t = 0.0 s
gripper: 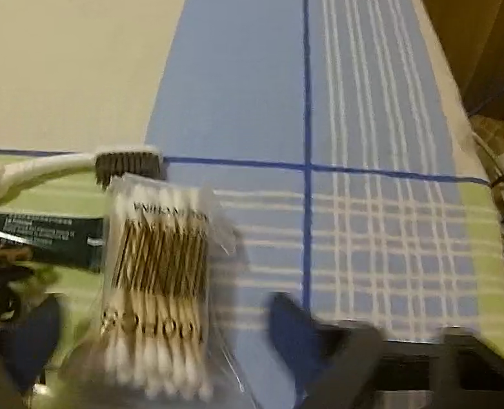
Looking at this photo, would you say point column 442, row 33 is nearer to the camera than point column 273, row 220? No
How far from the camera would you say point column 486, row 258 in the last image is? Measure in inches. 7.8in
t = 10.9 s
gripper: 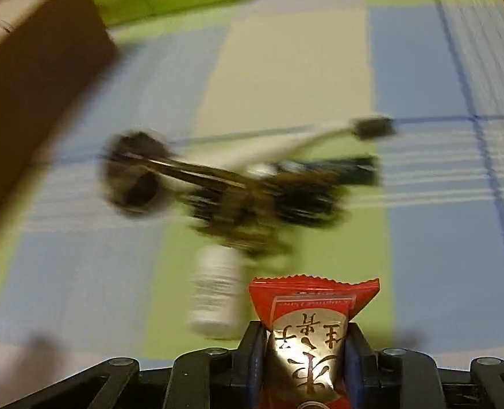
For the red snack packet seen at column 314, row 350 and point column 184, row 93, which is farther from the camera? Point column 184, row 93
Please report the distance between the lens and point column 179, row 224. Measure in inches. 11.7in
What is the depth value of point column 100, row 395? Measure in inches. 2.9in
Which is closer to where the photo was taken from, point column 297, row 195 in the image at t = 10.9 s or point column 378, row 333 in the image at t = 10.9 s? Point column 378, row 333 in the image at t = 10.9 s
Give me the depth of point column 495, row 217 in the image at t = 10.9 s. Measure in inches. 9.5in
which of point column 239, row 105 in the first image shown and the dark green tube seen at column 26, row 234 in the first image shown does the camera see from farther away Point column 239, row 105 in the first image shown
